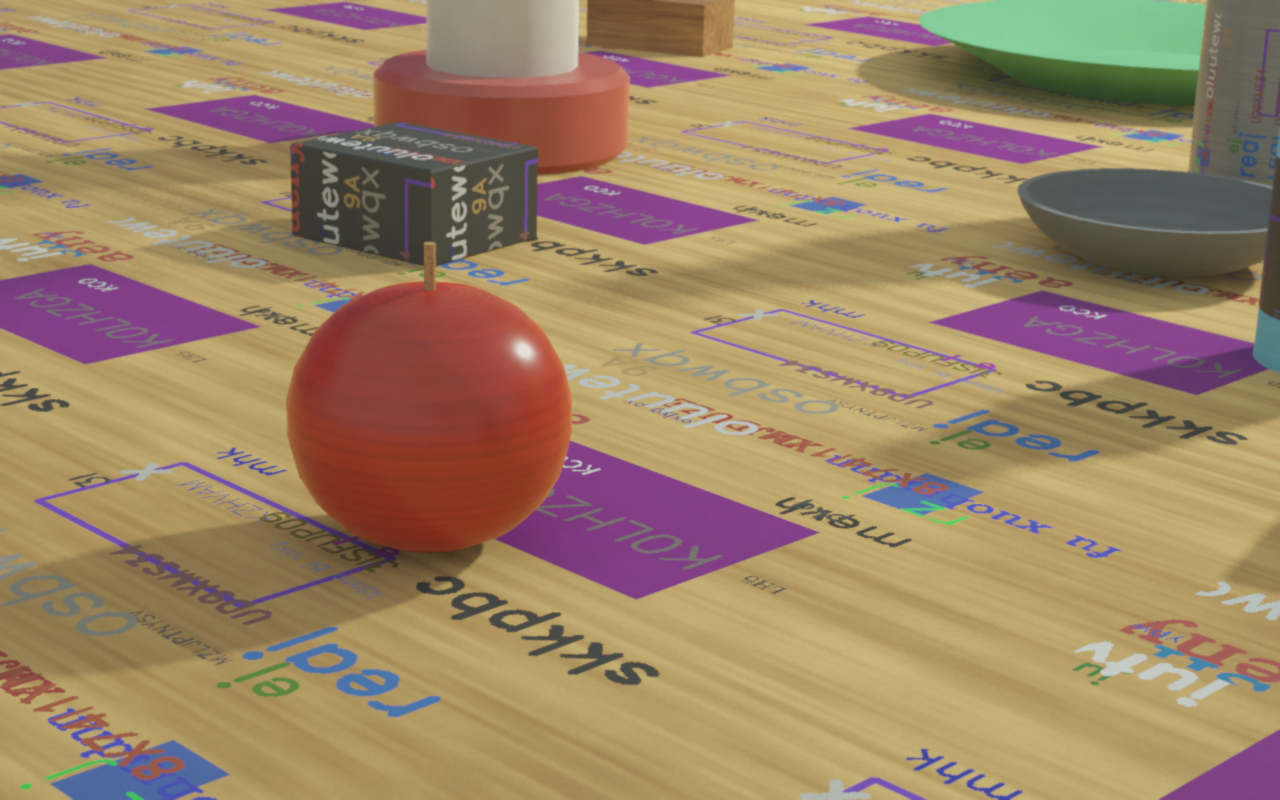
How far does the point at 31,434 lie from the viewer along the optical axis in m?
0.55

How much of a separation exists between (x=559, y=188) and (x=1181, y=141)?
29.3cm

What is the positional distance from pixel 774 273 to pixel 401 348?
11.18 inches

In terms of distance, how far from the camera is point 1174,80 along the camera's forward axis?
1.01 meters

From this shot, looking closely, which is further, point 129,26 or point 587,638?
point 129,26

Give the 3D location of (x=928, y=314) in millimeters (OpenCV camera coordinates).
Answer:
(89, -26, 682)

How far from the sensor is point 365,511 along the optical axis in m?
0.46

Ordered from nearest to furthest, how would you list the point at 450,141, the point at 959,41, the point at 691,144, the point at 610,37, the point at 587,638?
the point at 587,638 < the point at 450,141 < the point at 691,144 < the point at 959,41 < the point at 610,37

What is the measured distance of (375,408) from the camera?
456 mm

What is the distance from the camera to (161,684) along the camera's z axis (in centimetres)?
42.0

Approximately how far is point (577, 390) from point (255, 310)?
0.12 metres

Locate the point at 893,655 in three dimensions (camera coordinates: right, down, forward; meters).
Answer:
(0.051, 0.051, 0.441)

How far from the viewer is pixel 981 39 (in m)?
1.14

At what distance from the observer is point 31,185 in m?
0.82

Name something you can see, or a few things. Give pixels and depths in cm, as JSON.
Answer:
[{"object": "plate", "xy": [1084, 40], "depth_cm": 117.8}, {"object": "bowl", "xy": [1153, 210], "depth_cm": 78.6}]

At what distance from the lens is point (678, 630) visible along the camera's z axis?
0.45 meters

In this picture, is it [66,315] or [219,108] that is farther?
[219,108]

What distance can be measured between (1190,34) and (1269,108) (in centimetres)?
41.0
